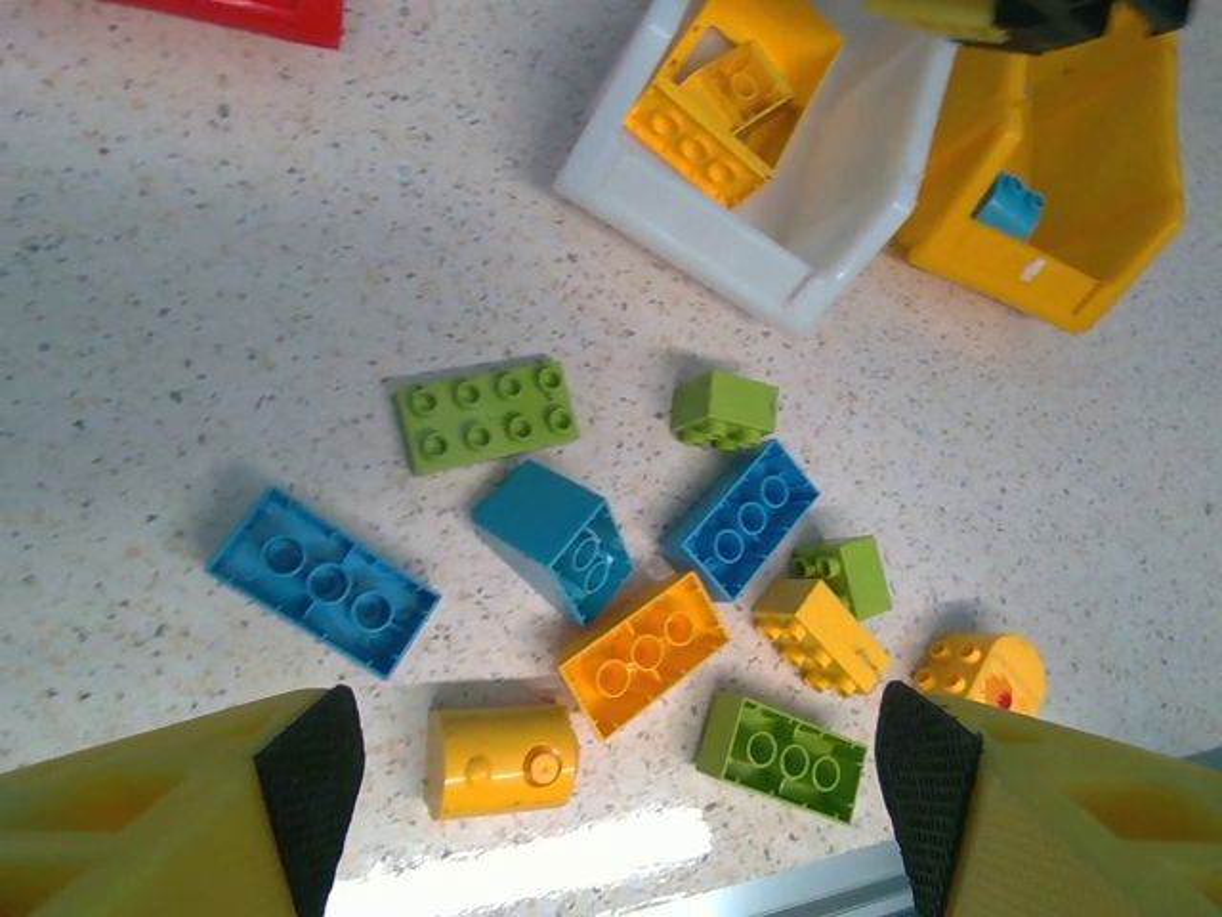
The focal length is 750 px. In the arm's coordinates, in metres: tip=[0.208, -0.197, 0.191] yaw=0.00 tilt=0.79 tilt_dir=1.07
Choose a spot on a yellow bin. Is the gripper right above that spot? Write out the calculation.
Yellow bin: pixel (1091, 172)
Where the gripper would land: (404, 656)
Offset right in the image ≈ 0.346 m
Offset up in the image ≈ 0.248 m
Image right, in the arm's axes = (cos(yaw), sin(yaw)) = (cos(0.00), sin(0.00)) = (1.000, 0.000)
Image up, in the arm's axes = (-sin(yaw), cos(yaw)) = (0.000, 1.000)
Move = offset right × image right + offset up × image up = 0.346 × (1.000, 0.000) + 0.248 × (0.000, 1.000) = (0.346, 0.248) m
Target = tip + move = (0.208, -0.197) + (0.346, 0.248) = (0.554, 0.051) m
Length of the move = √(0.346² + 0.248²) = 0.426 m
Lined up (within 0.02 m)? 0.426 ≥ 0.02, so no
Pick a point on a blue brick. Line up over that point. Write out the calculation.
Blue brick: pixel (1009, 205)
Where the gripper would land: (404, 656)
Offset right in the image ≈ 0.290 m
Offset up in the image ≈ 0.220 m
Image right, in the arm's axes = (cos(yaw), sin(yaw)) = (cos(0.00), sin(0.00)) = (1.000, 0.000)
Image up, in the arm's axes = (-sin(yaw), cos(yaw)) = (0.000, 1.000)
Move = offset right × image right + offset up × image up = 0.290 × (1.000, 0.000) + 0.220 × (0.000, 1.000) = (0.290, 0.220) m
Target = tip + move = (0.208, -0.197) + (0.290, 0.220) = (0.498, 0.023) m
Length of the move = √(0.290² + 0.220²) = 0.364 m
Lined up before the move (within 0.02 m)? 0.364 ≥ 0.02, so no
